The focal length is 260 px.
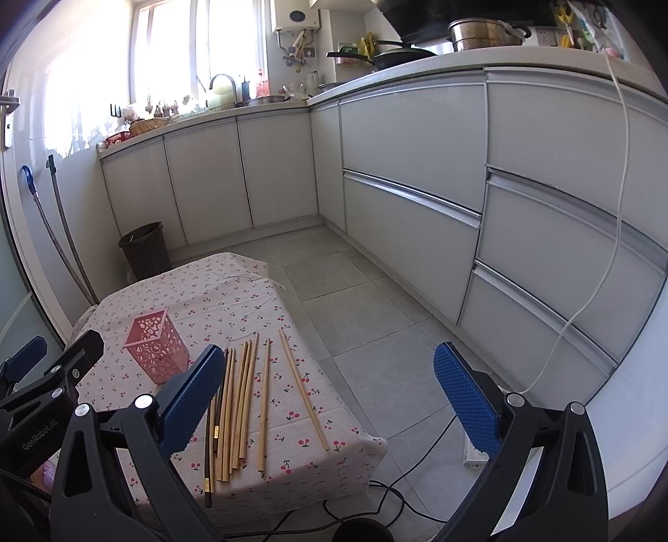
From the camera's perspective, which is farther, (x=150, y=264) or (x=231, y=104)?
(x=231, y=104)

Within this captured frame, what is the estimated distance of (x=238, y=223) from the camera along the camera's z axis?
1374 mm

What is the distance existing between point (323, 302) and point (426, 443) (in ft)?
2.01

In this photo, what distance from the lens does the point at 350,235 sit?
1.19 meters

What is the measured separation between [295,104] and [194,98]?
2.944 feet

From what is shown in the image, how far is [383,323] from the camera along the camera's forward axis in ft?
2.69

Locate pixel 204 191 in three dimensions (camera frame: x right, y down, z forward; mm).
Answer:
(-669, -452, 1204)

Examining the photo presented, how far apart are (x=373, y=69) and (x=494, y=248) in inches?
60.85

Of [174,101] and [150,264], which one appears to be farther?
[174,101]

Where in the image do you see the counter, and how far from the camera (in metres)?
(234, 292), 0.570 metres

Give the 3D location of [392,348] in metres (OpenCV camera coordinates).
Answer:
(0.185, 0.214, 0.725)

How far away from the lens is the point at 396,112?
621 mm

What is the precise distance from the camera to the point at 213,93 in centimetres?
125.1

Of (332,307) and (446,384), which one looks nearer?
(446,384)

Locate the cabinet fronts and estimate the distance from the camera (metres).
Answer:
[418,146], 0.600 metres

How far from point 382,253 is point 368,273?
14.8cm

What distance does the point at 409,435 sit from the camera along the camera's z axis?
488 mm

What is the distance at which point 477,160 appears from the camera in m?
0.44

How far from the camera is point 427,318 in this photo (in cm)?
81.7
